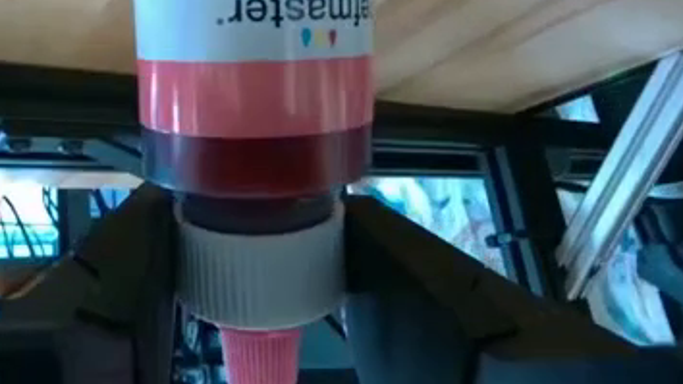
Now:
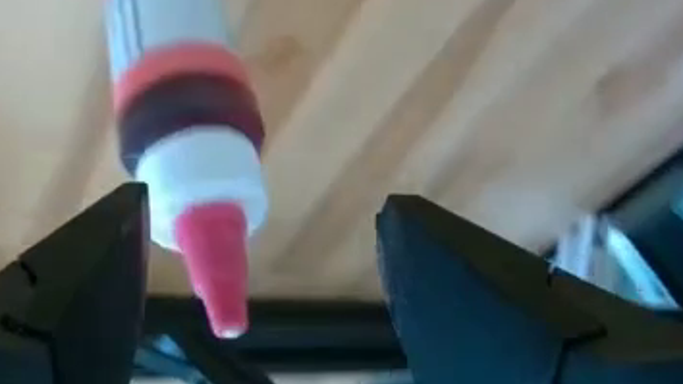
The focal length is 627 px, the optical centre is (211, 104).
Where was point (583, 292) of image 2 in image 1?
on the gripper
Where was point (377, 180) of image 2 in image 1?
out of view
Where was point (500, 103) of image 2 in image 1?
out of view
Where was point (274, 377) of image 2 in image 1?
hidden
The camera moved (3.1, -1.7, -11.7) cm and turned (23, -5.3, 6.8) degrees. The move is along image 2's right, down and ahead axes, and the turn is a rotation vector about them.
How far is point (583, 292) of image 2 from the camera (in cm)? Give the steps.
Same point in image 1: it moves with the camera, so can't triangulate
Depth ~ 7.0 cm
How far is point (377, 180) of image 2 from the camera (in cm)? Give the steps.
Same point in image 1: out of view, so can't triangulate
Depth ~ 31.0 cm
